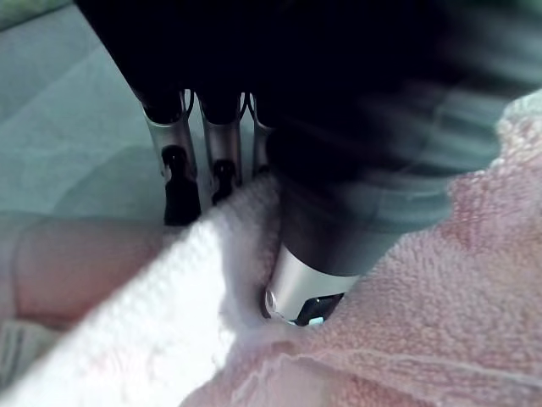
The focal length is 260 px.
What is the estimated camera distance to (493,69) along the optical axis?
0.040 m

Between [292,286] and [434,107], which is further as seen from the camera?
[292,286]

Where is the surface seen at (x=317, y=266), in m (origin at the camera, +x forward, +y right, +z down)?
(0.067, 0.010, 0.014)

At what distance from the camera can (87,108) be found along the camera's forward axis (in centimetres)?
15.0

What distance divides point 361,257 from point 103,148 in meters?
0.119

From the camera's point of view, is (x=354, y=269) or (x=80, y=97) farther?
(x=80, y=97)

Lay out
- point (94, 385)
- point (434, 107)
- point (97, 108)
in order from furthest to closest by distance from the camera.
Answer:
point (97, 108)
point (94, 385)
point (434, 107)

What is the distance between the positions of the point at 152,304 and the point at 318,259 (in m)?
0.044

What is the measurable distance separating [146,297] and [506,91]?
0.285 feet

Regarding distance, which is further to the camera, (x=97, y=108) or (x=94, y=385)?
(x=97, y=108)

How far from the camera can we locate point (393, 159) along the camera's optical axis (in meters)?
0.061

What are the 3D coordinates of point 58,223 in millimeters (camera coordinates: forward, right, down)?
(107, -92, 5)

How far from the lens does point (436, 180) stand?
4.9 centimetres

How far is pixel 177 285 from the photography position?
0.061 metres

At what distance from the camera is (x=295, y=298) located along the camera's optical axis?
7.5cm

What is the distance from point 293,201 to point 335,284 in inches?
1.28

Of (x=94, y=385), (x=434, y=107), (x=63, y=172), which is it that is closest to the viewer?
(x=434, y=107)

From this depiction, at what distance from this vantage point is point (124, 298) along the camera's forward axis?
0.211 ft

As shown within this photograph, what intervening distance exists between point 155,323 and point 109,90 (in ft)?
0.508

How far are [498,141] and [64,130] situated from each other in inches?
5.38

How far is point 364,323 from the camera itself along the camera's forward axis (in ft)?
0.263

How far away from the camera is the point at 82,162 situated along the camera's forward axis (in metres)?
0.105

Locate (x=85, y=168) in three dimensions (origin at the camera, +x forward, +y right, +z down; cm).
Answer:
(10.5, -7.9, -1.8)
